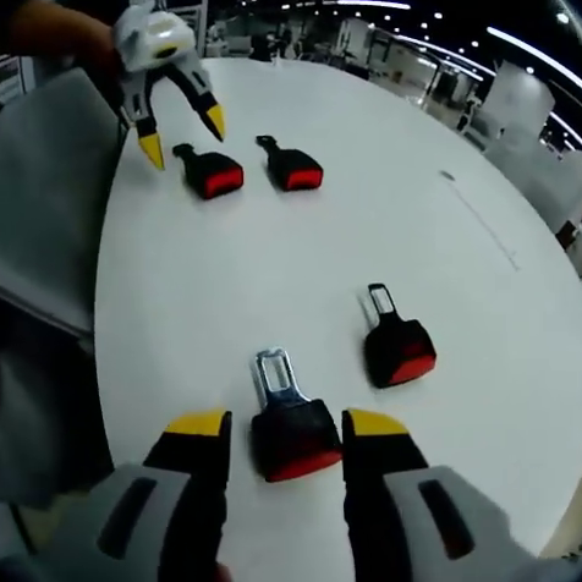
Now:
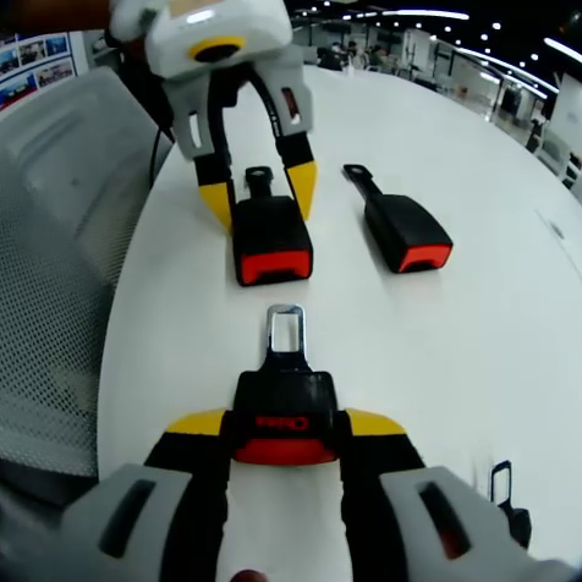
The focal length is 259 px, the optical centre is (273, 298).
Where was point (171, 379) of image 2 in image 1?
[150, 253]
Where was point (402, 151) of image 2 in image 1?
[307, 124]
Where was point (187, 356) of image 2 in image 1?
[159, 240]
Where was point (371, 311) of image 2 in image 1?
[269, 209]
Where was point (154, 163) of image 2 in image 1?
[117, 143]
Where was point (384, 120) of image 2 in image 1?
[298, 103]
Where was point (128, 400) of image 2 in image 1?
[121, 271]
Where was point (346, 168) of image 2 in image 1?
[258, 138]
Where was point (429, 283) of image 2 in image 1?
[311, 196]
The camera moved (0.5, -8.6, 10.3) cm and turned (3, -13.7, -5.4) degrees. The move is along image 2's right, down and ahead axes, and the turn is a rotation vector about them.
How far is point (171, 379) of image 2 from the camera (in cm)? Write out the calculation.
Same point in image 1: (150, 253)
Lens distortion: too large to triangulate
Estimated depth ≈ 14.0 cm
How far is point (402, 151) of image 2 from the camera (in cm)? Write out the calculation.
Same point in image 1: (307, 124)
Lens distortion: too large to triangulate
Estimated depth ≈ 30.0 cm
